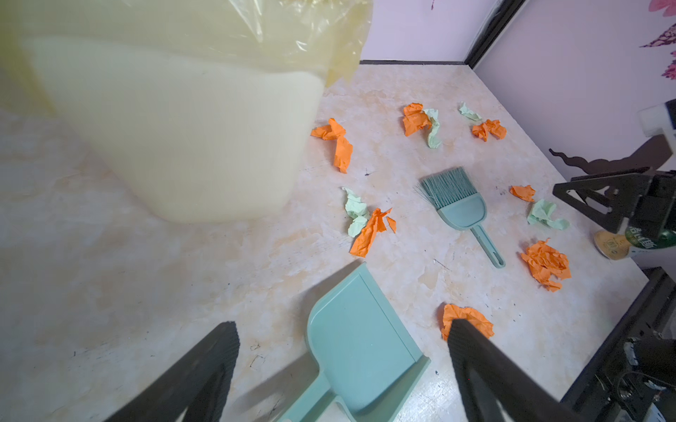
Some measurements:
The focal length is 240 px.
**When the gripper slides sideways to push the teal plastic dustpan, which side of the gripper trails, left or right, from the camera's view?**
left

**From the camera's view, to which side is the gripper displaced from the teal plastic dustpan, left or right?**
left

